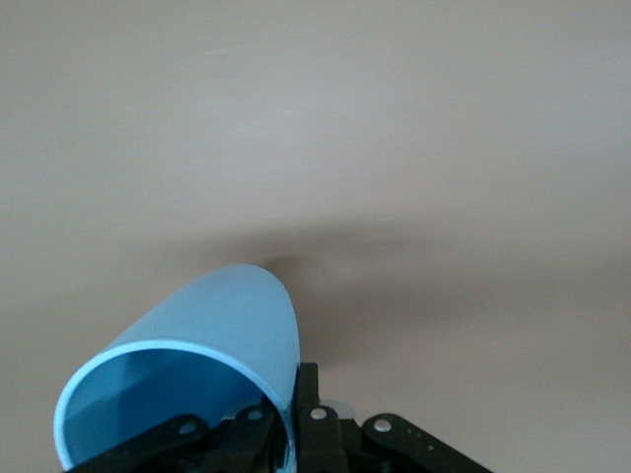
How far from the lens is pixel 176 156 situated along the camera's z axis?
271 mm

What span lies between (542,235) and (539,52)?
0.136 m

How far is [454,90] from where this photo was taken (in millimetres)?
276

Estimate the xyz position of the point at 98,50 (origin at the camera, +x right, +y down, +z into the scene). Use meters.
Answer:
(-0.148, -0.128, 0.255)

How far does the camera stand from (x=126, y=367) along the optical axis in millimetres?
148

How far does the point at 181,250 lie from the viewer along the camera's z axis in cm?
28.4

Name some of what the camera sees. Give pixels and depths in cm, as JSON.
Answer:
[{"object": "blue cup", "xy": [188, 374], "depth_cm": 17.9}]

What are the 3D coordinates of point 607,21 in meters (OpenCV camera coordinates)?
(0.208, -0.158, 0.274)

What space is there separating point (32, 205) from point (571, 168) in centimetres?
40.2

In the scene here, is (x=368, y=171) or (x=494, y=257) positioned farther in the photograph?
(x=494, y=257)

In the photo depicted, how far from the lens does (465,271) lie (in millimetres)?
304

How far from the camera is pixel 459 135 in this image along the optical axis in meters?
0.283

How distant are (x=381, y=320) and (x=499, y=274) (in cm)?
10.3

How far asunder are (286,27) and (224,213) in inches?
5.38

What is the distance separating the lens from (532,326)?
0.318 meters

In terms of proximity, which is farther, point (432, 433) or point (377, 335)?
point (432, 433)

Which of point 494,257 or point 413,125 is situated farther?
point 494,257

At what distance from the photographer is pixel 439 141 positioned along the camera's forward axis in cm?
28.3
